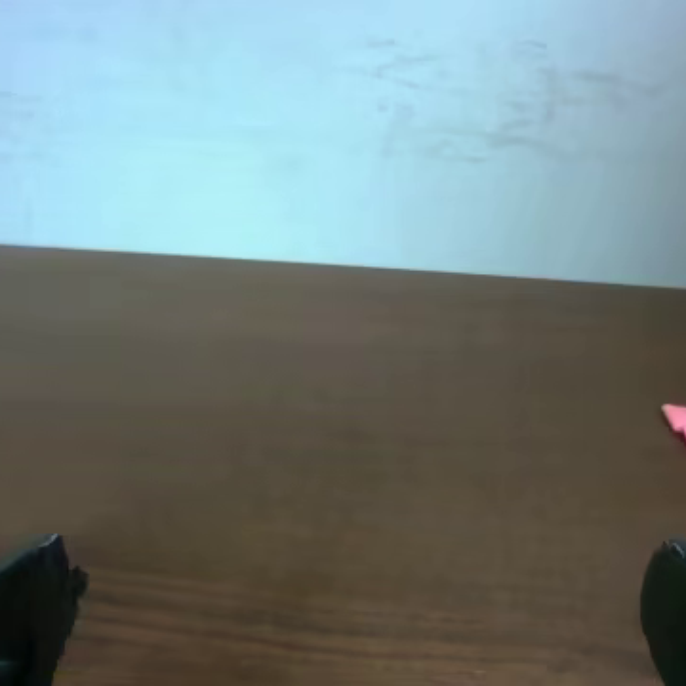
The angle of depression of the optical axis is 30 deg.
